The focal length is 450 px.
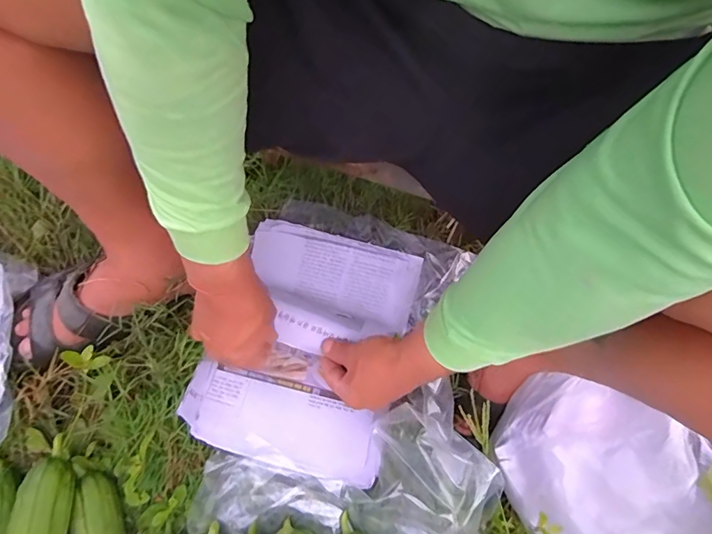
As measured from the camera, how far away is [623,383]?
0.365 meters

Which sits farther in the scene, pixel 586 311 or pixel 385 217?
pixel 385 217

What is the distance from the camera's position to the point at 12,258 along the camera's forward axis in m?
0.571

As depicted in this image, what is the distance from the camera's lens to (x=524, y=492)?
47.6cm

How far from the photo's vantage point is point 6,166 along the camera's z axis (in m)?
0.588

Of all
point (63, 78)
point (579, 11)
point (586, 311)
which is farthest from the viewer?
point (63, 78)

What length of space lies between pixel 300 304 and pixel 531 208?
31.7cm

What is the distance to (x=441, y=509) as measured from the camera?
468 millimetres

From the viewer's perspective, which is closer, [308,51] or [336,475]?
[308,51]

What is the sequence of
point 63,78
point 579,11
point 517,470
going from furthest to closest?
point 517,470 > point 63,78 > point 579,11

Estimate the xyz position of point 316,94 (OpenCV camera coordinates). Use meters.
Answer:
(-0.030, -0.132, 0.344)

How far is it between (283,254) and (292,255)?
0.012m

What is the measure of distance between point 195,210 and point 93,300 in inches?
11.15

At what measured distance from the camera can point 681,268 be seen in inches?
8.51

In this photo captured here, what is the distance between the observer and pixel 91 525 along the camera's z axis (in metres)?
0.472

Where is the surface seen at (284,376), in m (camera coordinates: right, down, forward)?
(-0.089, 0.136, 0.561)

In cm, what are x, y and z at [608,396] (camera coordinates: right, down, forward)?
(25.2, 12.9, 45.0)

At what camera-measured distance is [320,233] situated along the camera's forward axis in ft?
1.909

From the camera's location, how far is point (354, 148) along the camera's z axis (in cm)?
35.8

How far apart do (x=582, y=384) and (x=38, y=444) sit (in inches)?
24.18

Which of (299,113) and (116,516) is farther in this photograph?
(116,516)

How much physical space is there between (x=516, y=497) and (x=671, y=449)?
0.162 meters

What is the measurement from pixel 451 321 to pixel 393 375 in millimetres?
109
